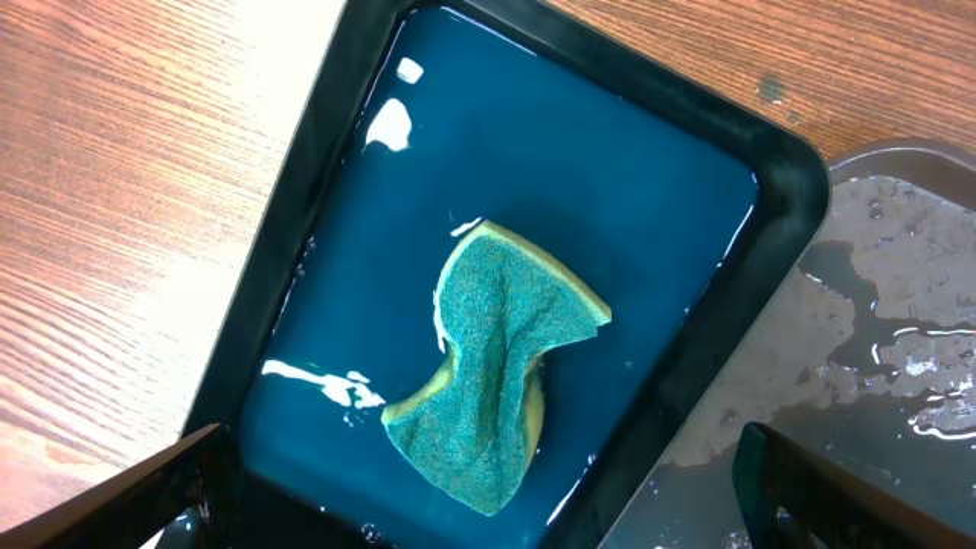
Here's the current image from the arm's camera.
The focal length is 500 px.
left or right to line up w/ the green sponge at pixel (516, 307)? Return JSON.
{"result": "right"}
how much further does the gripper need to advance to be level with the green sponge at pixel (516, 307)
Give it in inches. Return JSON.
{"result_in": 4.1}
